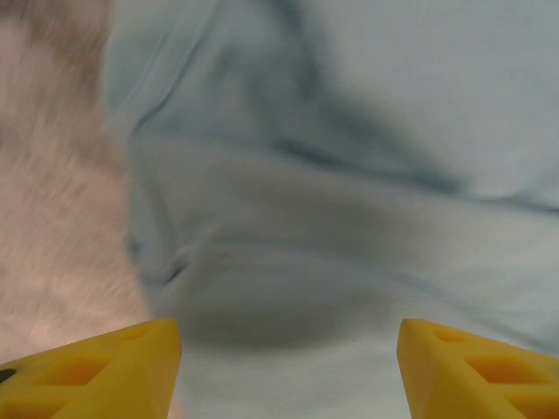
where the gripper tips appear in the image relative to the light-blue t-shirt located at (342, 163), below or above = below
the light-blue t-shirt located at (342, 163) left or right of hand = right
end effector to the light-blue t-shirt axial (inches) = 2.1
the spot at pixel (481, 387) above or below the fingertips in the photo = below
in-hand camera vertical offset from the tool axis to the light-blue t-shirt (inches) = 1.3 up
